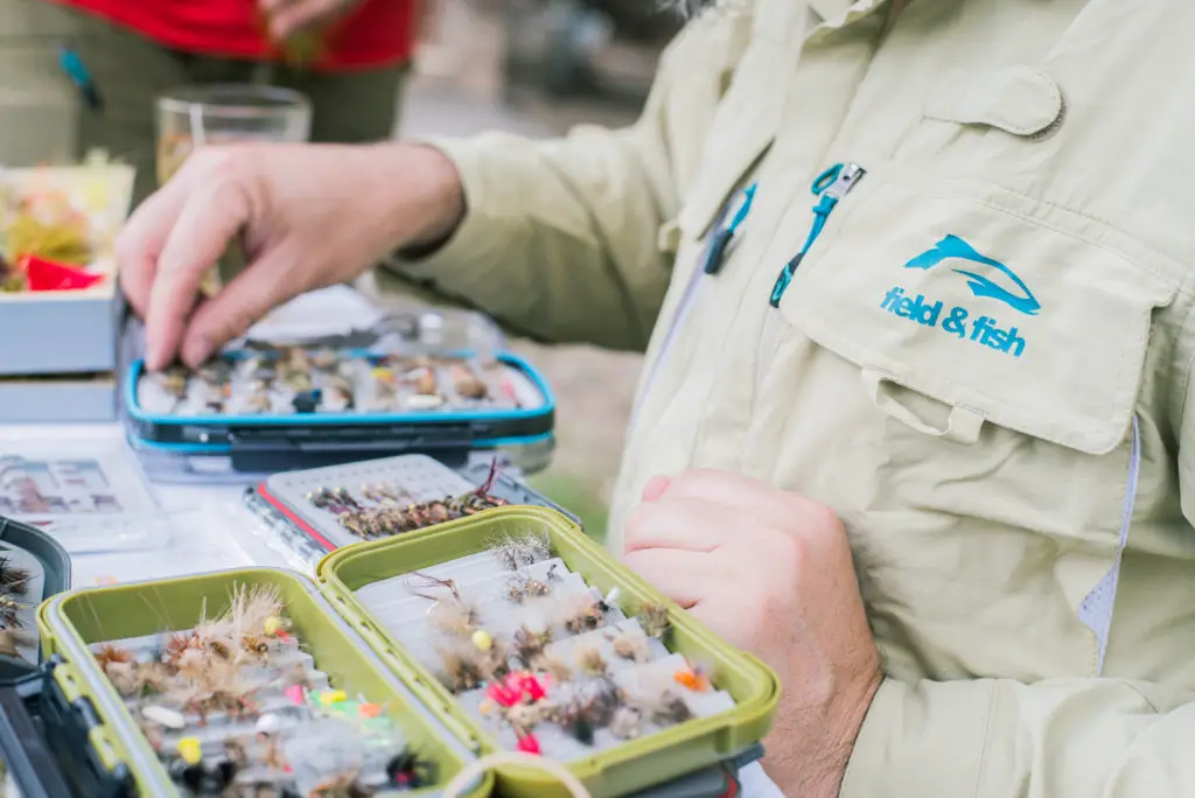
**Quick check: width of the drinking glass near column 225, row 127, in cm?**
8.6 cm

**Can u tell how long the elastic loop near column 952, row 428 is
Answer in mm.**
46 mm

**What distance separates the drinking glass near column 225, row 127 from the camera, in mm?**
1101 mm

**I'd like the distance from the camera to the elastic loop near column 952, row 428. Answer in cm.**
70.9 cm

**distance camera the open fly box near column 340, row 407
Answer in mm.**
822 mm

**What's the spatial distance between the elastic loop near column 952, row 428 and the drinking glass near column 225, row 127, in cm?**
54.2 cm

